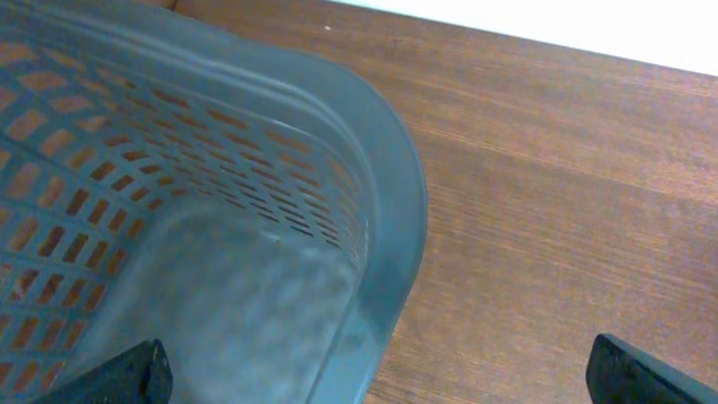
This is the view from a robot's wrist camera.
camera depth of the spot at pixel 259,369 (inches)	14.9
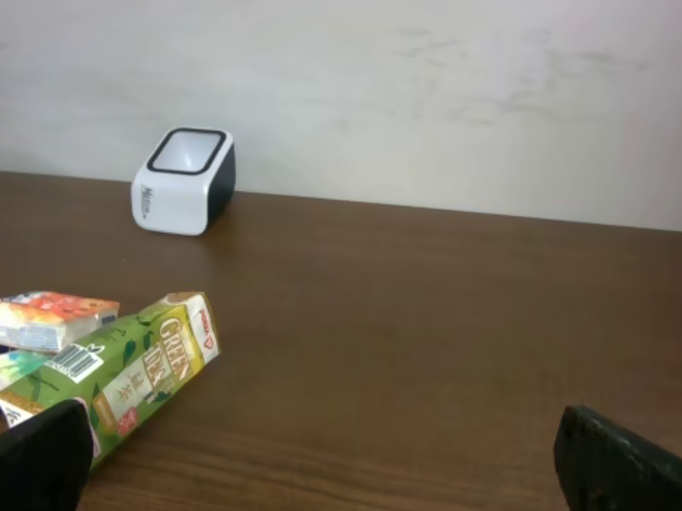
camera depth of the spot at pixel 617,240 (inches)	22.6
